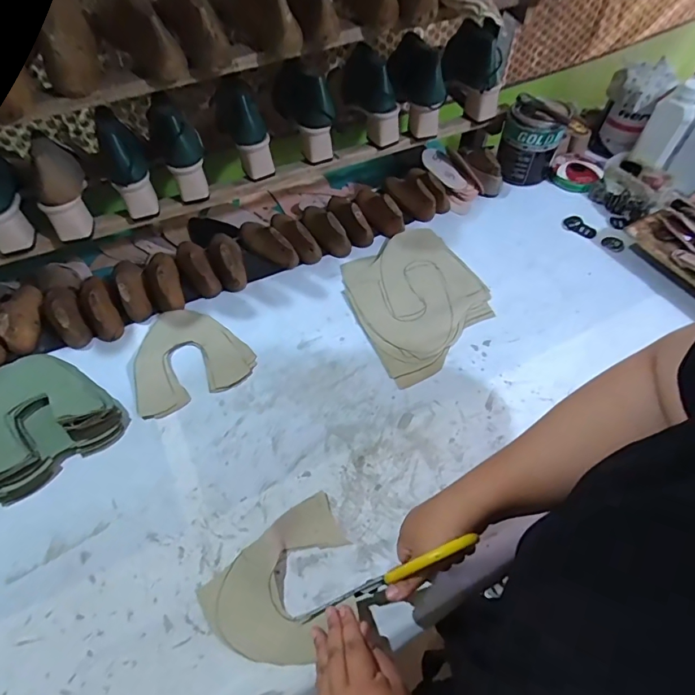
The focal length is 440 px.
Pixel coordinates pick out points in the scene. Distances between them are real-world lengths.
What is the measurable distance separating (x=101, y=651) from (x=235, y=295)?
1.657ft

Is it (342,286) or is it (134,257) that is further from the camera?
(134,257)

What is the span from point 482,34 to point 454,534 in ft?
2.55

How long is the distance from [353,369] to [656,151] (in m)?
0.74

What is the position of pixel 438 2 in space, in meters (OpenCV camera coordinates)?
(0.130, -0.490, 0.629)

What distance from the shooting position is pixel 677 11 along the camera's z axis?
1.27 m

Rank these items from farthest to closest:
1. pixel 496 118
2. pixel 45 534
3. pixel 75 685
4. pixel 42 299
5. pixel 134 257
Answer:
1. pixel 134 257
2. pixel 496 118
3. pixel 42 299
4. pixel 45 534
5. pixel 75 685

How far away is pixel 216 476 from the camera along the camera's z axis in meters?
0.59

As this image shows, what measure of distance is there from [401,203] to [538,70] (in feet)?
2.55

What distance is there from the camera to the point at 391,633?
0.49 metres

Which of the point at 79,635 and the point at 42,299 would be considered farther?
the point at 42,299

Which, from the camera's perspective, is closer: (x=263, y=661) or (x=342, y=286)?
(x=263, y=661)

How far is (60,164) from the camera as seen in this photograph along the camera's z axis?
0.63m

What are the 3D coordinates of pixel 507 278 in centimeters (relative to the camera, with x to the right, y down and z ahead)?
(27.0, -11.6, 75.0)

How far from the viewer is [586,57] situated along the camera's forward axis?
1.29 metres

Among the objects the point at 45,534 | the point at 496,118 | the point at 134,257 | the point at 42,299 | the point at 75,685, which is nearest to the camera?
the point at 75,685

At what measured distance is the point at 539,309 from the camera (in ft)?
2.39

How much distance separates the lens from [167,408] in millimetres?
642

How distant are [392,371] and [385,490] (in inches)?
7.08

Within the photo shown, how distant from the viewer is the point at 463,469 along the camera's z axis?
1.929ft

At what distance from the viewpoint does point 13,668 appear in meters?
0.47

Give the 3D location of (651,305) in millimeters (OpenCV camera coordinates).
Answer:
(493, -67, 718)

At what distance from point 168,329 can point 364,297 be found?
1.057ft
